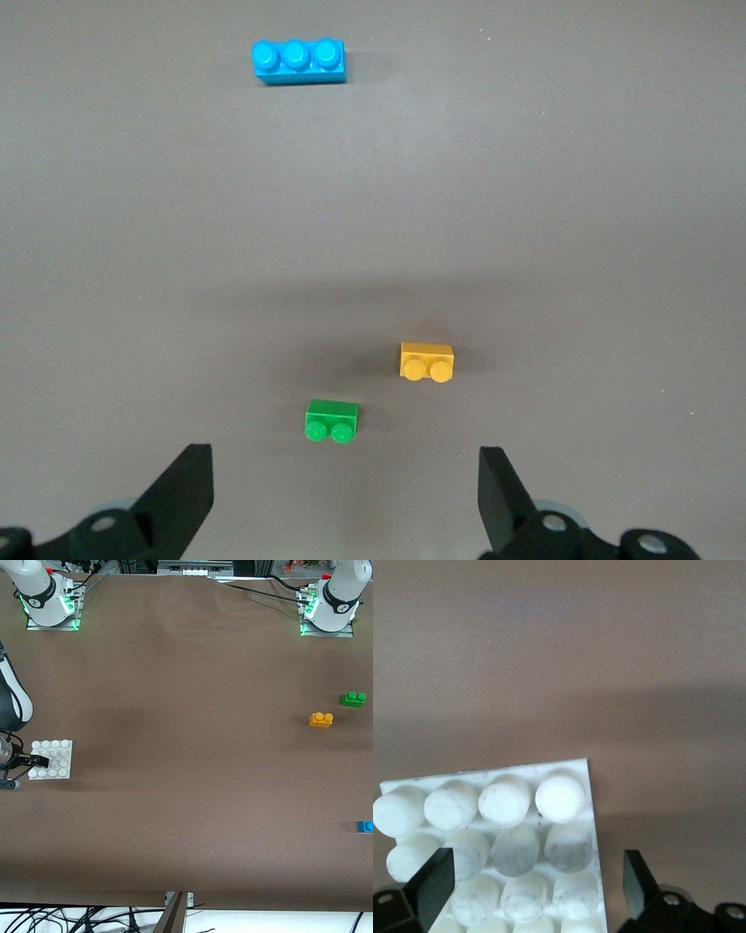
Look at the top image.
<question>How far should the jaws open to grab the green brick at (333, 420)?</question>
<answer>Roughly 2.5 inches.</answer>
